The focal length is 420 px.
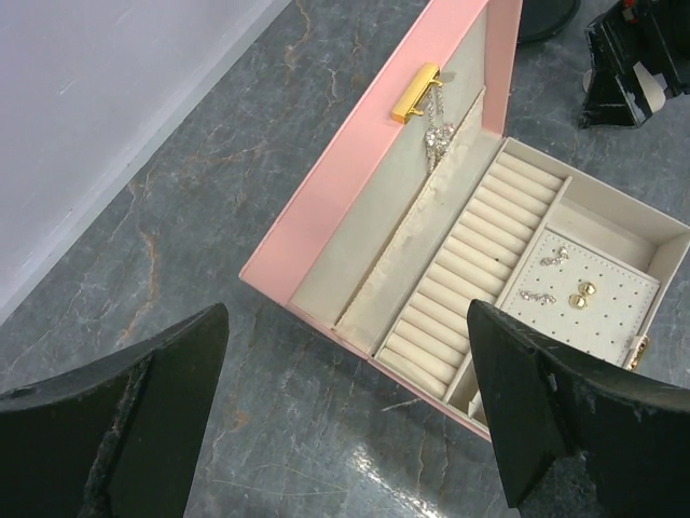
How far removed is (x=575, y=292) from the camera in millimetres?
334

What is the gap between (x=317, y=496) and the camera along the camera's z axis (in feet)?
1.25

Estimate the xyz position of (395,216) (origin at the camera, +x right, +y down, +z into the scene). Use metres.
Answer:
(0.031, -0.031, 0.301)

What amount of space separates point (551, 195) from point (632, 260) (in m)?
0.10

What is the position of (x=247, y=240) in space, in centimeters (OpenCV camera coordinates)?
(-11.0, -2.2, 44.6)

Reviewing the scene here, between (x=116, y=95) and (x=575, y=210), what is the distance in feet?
1.54

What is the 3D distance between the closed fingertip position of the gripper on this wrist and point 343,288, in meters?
0.13

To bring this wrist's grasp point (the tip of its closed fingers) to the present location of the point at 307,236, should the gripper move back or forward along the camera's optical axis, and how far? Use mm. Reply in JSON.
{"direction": "forward", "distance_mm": 34}

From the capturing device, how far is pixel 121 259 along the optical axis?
17.72 inches

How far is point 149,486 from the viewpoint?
3.61 inches

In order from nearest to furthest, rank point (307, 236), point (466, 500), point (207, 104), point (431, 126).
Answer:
1. point (307, 236)
2. point (431, 126)
3. point (466, 500)
4. point (207, 104)

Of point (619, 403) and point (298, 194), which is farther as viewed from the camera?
point (298, 194)

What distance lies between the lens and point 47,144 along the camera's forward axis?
0.40 m

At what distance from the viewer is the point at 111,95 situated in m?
0.43

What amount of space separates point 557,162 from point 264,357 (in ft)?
1.05

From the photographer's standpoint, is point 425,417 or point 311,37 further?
point 311,37

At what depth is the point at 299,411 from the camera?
0.40m

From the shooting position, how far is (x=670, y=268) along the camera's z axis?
0.33 m

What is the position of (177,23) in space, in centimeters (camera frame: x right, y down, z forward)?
(-18.5, -25.3, 44.5)

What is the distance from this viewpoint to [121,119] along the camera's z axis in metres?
0.45

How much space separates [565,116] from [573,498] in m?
0.47

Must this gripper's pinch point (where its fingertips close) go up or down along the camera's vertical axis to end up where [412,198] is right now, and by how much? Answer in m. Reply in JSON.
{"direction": "up", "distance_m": 0.065}

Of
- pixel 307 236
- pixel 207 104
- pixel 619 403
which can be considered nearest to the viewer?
pixel 619 403

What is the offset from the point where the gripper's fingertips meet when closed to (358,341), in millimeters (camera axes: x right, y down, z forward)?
(7, 43, 171)

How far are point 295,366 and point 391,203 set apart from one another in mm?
207

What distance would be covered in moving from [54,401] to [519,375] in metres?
0.10

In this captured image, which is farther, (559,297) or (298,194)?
(559,297)
